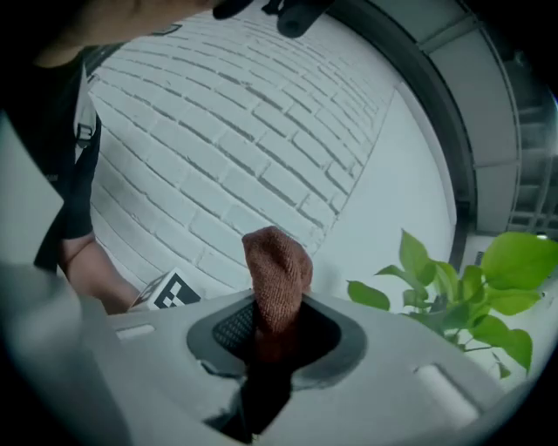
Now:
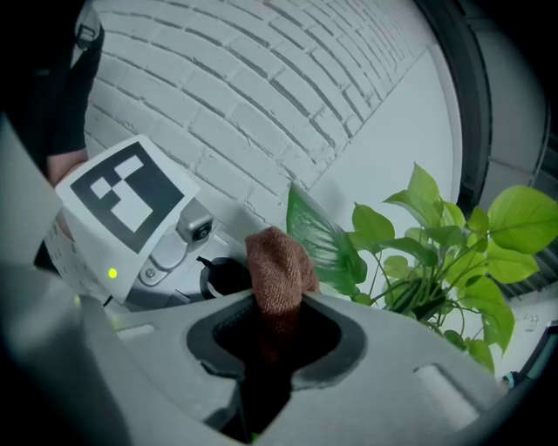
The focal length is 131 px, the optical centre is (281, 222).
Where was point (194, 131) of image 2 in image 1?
[194, 230]
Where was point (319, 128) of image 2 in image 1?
[306, 214]
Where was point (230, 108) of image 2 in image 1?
[224, 210]
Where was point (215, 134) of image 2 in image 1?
[213, 234]
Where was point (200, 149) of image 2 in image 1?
[201, 247]
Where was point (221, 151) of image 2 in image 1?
[219, 248]
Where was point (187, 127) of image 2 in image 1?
[187, 227]
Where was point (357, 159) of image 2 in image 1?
[346, 233]
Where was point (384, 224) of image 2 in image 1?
[378, 296]
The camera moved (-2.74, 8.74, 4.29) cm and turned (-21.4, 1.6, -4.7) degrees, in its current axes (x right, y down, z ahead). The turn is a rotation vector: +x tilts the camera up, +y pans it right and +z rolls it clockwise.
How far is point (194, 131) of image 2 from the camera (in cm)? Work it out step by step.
Same point in image 1: (194, 230)
Lens distortion: too large to triangulate
Estimated depth ≈ 20.1 cm
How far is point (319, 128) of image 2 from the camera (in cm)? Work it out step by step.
Same point in image 1: (306, 214)
Lens distortion: too large to triangulate
Estimated depth ≈ 26.6 cm
